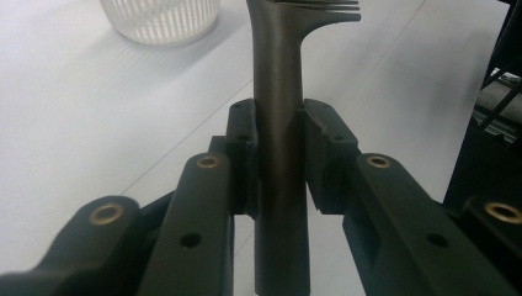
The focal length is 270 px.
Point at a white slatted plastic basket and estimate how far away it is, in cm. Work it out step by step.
Position in the image: (154, 21)
Opposite edges: (111, 22), (216, 22)
Size in the image = 216 - 111 = 105 px
True size ≈ 10.9 cm
Depth = focal length × true size / size in the image = 270 × 10.9 / 105 = 28.0 cm
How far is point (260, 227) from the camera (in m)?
0.097
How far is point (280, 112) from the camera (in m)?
0.097
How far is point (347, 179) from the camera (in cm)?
8.4
